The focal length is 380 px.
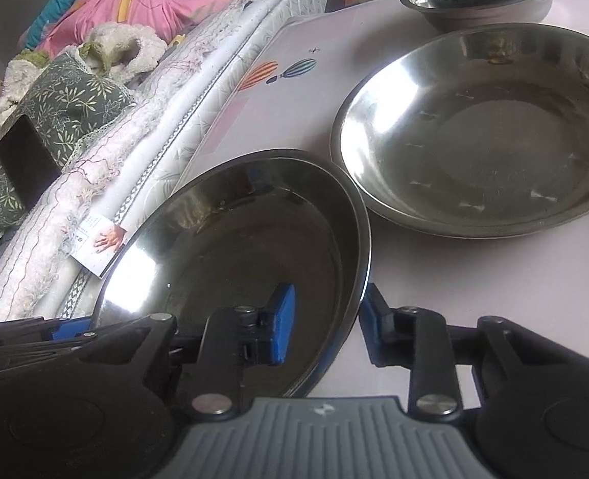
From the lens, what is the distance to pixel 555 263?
0.149 metres

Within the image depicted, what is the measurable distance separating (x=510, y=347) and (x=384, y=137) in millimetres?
197

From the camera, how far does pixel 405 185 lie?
0.215 metres

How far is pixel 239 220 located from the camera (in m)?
0.221

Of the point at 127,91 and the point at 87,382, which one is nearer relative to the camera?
the point at 87,382

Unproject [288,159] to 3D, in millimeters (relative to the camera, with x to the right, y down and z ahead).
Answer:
(-3, -42, 198)

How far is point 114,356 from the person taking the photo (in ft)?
0.243

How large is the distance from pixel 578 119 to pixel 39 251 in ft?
1.505

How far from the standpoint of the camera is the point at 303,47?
0.451m

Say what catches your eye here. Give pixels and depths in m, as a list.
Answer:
- steel bowl (488, 11): 0.233 m

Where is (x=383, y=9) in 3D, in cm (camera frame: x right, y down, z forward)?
(11.2, -29.7, 42.4)

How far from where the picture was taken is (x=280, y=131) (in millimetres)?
337

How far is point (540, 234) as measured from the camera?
0.530ft

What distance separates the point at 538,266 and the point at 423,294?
0.059 metres

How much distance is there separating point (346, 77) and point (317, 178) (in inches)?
8.17

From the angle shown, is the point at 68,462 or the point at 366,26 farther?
the point at 366,26

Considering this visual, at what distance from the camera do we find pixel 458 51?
243 mm

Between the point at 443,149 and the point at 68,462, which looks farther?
the point at 443,149
